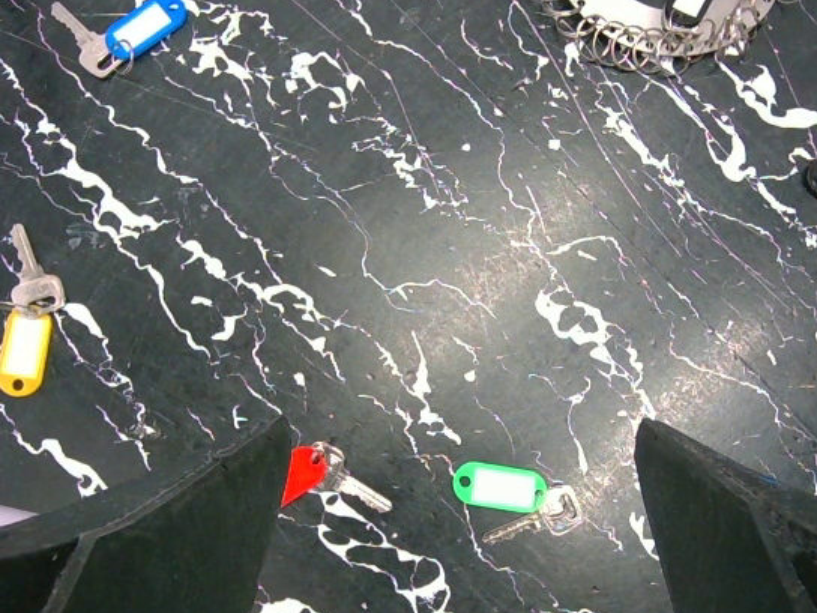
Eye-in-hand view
How much more forward travel do the fingers need to be level with the yellow key @ (24, 334)? Looks like 5.0 in.
I need to line up with the small silvery key blade @ (38, 295). How far sideways? Close to 9.1 in left.
Determine how far the end effector tips are from the blue key @ (147, 24). About 12.7 in.
How far must the arm move sideways so the gripper is aligned with the yellow key @ (24, 334)? From here, 9.3 in left.
